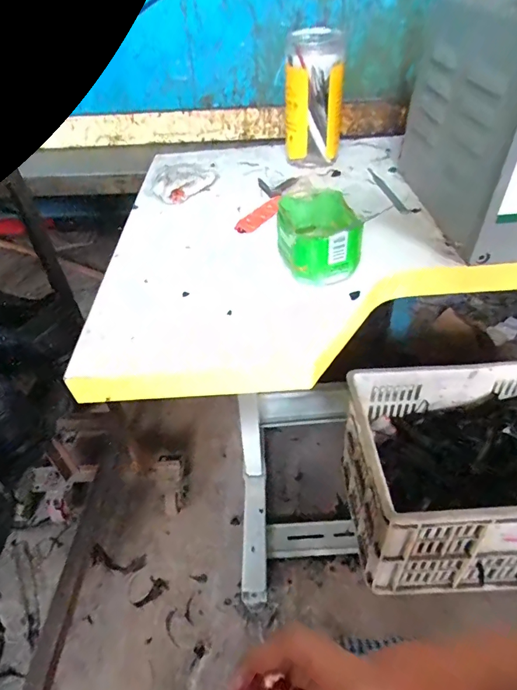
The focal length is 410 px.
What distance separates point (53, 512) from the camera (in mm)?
1000

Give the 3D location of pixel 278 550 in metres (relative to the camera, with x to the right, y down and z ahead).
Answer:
(0.045, 0.475, 0.940)

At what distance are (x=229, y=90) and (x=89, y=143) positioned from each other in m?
0.34

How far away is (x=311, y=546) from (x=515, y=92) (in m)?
0.92

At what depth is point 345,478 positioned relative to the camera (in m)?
1.05

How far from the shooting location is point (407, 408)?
3.212ft

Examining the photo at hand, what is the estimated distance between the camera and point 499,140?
38.6 centimetres

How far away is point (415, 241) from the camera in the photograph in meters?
0.48

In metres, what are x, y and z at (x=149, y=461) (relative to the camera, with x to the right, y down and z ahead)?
(-0.270, 0.288, 1.004)

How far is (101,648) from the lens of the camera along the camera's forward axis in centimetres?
82.4

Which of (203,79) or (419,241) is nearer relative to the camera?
(419,241)

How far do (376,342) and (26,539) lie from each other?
1.30 meters

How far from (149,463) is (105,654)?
380mm

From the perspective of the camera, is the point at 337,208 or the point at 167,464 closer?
the point at 337,208

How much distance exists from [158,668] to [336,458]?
0.59m

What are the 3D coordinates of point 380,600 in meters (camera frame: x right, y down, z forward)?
(0.260, 0.546, 0.869)

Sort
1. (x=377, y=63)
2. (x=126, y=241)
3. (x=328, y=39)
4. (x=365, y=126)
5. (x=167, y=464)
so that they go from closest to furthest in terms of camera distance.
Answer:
(x=126, y=241) < (x=328, y=39) < (x=377, y=63) < (x=365, y=126) < (x=167, y=464)

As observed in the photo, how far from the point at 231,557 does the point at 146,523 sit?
21.9cm

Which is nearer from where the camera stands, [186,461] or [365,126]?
[365,126]

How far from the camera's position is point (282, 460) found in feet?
3.58

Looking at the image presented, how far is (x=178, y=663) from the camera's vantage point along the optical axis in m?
0.80

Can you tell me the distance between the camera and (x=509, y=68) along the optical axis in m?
0.35

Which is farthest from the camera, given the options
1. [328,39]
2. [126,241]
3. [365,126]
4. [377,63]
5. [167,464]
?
[167,464]
